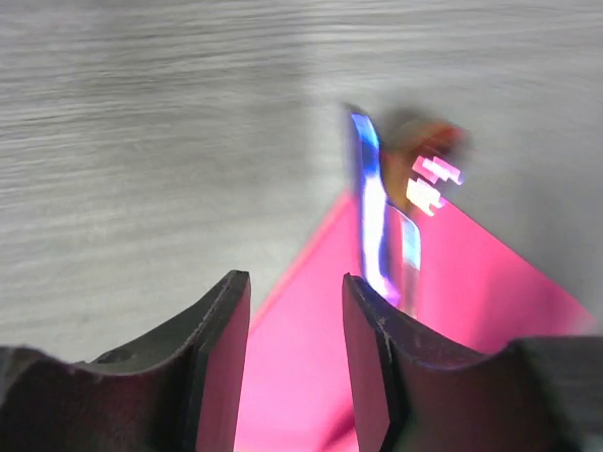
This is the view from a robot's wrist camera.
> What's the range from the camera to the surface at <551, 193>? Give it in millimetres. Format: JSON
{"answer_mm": 238}
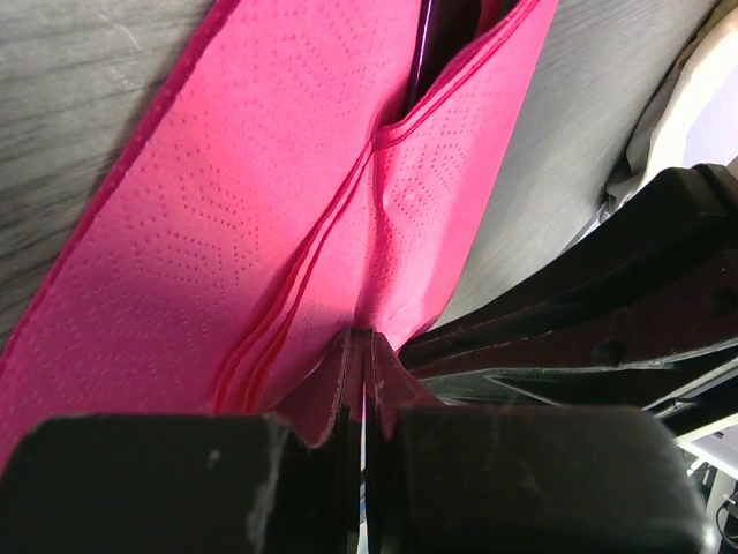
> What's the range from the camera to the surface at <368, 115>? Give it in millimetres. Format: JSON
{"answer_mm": 91}
